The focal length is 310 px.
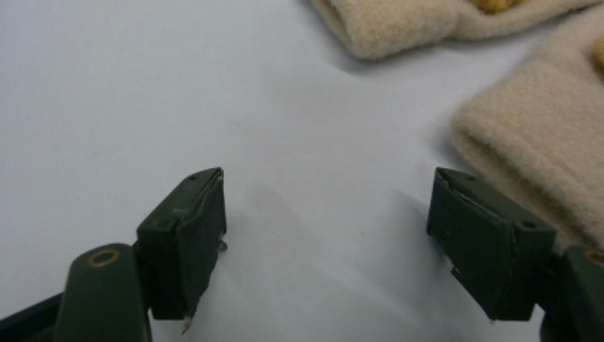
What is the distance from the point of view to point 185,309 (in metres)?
0.065

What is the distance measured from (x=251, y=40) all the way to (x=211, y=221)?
10.9 cm

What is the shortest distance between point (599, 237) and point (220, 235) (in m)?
0.112

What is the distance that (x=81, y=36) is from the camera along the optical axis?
158mm

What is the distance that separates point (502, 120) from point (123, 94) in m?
0.152

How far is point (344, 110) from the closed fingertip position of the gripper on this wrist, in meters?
0.039

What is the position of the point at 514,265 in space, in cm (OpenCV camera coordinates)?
(4.4, 2.0, 6.4)

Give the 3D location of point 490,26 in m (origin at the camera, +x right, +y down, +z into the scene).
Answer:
(0.089, -0.068, 0.144)

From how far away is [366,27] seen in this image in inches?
5.20

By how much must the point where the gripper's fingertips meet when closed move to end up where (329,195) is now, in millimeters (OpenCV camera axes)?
(1, 3, 1)

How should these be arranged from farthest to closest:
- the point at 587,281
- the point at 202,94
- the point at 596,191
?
the point at 202,94 → the point at 596,191 → the point at 587,281

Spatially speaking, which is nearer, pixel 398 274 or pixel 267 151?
pixel 398 274

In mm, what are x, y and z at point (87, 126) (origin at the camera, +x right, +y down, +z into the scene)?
(-89, -19, 129)

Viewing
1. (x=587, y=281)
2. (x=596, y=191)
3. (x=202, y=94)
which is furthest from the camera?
(x=202, y=94)

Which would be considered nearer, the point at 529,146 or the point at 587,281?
the point at 587,281

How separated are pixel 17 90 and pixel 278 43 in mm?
121

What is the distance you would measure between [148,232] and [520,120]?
117mm

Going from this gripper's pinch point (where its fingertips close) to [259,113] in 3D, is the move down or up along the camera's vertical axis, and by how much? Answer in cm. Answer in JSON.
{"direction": "up", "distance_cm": 3.1}

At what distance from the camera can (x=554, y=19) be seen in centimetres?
15.6

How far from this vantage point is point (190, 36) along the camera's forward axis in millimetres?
157

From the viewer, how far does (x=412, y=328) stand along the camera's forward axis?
0.302 ft

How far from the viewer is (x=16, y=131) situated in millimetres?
127

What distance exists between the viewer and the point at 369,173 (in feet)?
0.386

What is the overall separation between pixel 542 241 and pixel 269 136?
0.306ft

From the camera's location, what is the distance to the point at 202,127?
128 mm

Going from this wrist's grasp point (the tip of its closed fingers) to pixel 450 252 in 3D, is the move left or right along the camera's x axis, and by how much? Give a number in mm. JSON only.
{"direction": "right", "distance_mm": 31}

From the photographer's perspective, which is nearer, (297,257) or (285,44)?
(297,257)
